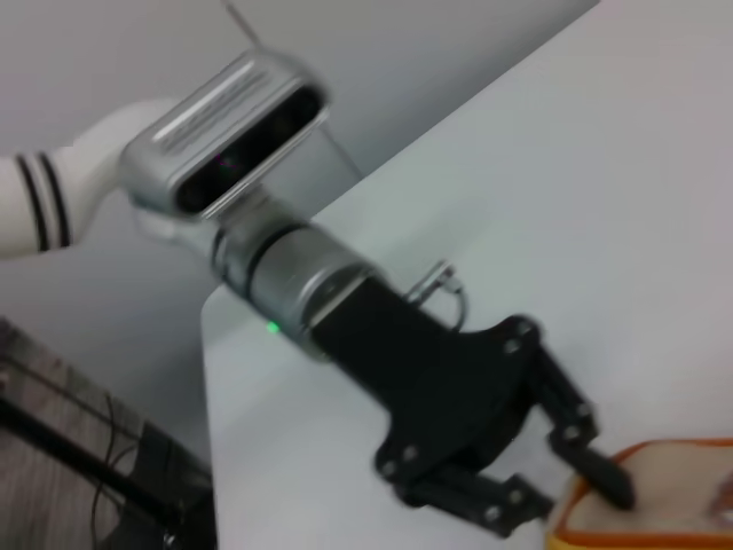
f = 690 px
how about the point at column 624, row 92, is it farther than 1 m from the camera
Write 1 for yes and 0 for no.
0
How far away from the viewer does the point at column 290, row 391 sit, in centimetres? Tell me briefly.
The point at column 290, row 391 has a depth from the camera of 58.5 cm.
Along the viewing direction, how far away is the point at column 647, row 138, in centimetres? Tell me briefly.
In camera coordinates, the point at column 647, row 138 has a depth of 54.8 cm.
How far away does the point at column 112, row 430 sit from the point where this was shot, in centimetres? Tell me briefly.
In this image, the depth of the point at column 112, row 430 is roughly 228.5 cm.
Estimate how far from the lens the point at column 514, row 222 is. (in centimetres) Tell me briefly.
The range from the camera to the point at column 514, row 222 is 56.7 cm.
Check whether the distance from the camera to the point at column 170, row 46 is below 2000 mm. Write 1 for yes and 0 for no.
1
